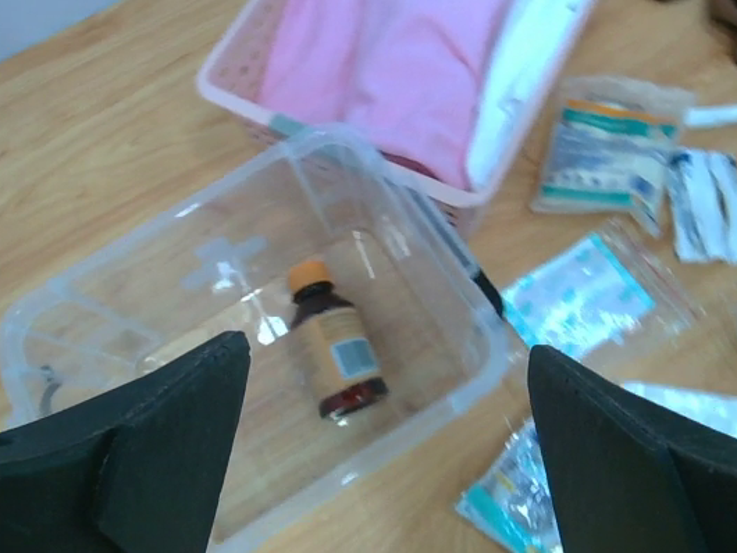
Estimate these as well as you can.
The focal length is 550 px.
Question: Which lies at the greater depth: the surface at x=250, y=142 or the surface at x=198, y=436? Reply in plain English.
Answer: I think the surface at x=250, y=142.

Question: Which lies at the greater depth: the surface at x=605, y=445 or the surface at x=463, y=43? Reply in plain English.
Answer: I think the surface at x=463, y=43.

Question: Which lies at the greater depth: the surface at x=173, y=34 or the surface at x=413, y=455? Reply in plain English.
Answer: I think the surface at x=173, y=34.

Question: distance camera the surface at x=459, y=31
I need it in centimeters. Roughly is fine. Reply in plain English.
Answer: Its depth is about 35 cm.

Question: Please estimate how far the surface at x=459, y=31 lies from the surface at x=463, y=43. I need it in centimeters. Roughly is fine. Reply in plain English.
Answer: Just about 1 cm.

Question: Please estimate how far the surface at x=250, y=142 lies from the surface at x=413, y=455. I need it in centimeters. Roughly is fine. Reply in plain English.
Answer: I get 27 cm.

